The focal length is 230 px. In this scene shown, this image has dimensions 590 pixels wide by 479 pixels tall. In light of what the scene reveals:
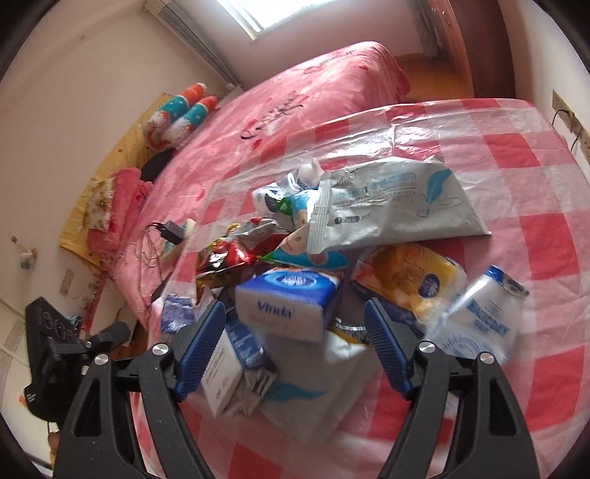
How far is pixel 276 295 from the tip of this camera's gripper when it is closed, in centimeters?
1.9

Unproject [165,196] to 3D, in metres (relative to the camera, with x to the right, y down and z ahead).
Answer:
(-0.755, -0.272, 1.121)

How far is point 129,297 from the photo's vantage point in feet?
2.62

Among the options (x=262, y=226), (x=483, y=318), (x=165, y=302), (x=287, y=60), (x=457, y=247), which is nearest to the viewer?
(x=483, y=318)

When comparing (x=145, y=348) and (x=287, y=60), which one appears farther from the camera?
(x=287, y=60)

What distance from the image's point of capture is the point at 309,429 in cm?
12.0

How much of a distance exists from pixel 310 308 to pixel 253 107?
124.4cm

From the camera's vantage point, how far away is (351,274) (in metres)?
0.17

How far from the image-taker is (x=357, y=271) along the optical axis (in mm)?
165

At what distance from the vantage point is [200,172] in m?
0.91

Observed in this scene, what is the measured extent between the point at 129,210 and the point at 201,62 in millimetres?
2215

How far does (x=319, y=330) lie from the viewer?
11.3cm

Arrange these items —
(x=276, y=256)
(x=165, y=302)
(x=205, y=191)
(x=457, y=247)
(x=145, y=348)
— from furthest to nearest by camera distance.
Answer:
(x=145, y=348) → (x=205, y=191) → (x=165, y=302) → (x=276, y=256) → (x=457, y=247)

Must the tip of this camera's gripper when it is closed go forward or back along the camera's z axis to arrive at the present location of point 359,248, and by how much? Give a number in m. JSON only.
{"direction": "forward", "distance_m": 0.045}

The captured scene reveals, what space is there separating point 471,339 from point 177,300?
1.181 ft

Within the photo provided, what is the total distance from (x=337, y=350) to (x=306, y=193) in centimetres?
14.3

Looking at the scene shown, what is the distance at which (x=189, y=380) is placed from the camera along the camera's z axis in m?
0.07

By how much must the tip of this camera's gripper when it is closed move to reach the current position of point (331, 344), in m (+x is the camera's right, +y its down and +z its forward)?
(0.020, 0.025, -0.001)

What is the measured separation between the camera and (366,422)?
0.12m

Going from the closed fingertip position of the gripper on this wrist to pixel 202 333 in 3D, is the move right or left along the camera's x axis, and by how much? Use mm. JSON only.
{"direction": "left", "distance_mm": 42}

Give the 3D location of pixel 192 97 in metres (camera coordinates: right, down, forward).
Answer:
(-0.972, -1.352, 1.609)

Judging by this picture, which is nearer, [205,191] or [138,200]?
[205,191]

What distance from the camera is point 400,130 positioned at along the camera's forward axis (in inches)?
9.28

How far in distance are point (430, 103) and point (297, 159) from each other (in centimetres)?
21.7

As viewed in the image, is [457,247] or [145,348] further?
[145,348]

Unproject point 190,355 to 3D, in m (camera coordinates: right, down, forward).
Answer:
(-0.041, 0.042, 0.072)

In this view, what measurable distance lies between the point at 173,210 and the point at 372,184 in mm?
947
